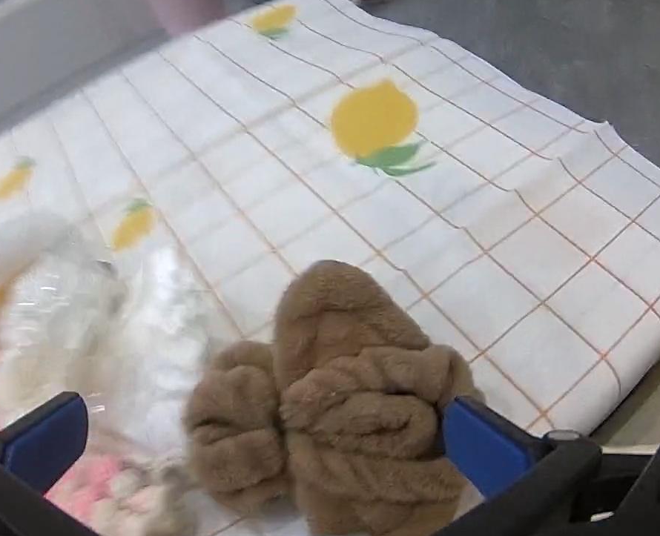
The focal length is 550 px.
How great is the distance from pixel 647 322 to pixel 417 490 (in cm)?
17.0

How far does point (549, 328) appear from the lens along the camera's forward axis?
28.7 cm

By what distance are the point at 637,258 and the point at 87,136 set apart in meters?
0.479

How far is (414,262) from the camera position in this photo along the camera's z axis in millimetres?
329

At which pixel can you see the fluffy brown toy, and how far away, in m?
(337, 405), 0.226 m

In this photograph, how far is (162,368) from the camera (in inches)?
9.89

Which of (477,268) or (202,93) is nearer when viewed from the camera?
(477,268)

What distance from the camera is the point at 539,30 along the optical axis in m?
1.275

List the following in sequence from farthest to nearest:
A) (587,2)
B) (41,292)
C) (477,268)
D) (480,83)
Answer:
(587,2) > (480,83) > (477,268) > (41,292)

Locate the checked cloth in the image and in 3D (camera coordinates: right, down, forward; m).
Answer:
(426, 213), at (0.062, -0.035, 0.354)

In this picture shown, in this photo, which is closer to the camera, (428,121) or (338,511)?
(338,511)

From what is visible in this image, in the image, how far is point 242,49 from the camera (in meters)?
0.539

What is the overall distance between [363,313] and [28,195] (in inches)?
14.40

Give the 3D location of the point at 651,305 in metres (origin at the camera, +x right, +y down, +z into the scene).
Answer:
(0.188, 0.022, 0.284)

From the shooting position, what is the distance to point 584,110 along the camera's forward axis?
1046mm

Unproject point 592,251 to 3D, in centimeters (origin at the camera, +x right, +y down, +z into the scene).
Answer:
(16.1, -1.0, 31.3)

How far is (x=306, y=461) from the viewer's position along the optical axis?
8.60 inches

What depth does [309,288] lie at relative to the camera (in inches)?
9.59

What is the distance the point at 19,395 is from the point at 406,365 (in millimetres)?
180
